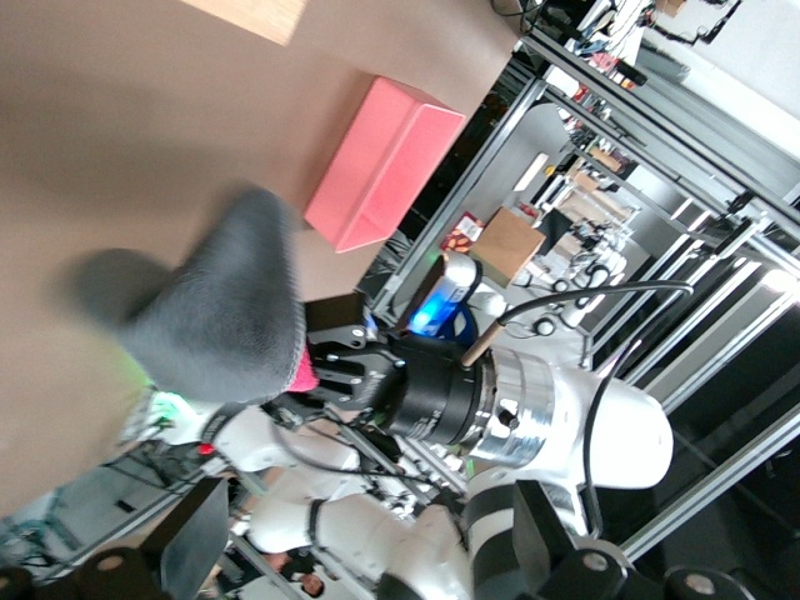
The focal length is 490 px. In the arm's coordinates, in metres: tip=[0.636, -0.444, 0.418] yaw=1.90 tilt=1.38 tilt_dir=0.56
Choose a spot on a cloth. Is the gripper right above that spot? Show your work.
Cloth: at (231, 305)
Spot straight below the gripper: left of the picture
Gap right in the picture ~ 0.002 m
Gap up in the picture ~ -0.170 m
Picture right, in the arm's axes = (cos(yaw), sin(yaw)) = (cos(1.90), sin(1.90)) = (-0.323, 0.946)
Picture up, in the arm's axes = (-sin(yaw), cos(yaw)) = (-0.946, -0.323)
Move = gap right * picture right + gap up * picture up = 0.002 * (-0.323, 0.946) + (-0.170) * (-0.946, -0.323) = (0.160, 0.057) m
Goal = tip + move = (0.636, -0.444) + (0.160, 0.057) = (0.796, -0.387) m
Length of the move = sqrt(0.160**2 + 0.057**2) = 0.170 m
Lined up (within 0.02 m)? 0.170 >= 0.02, so no
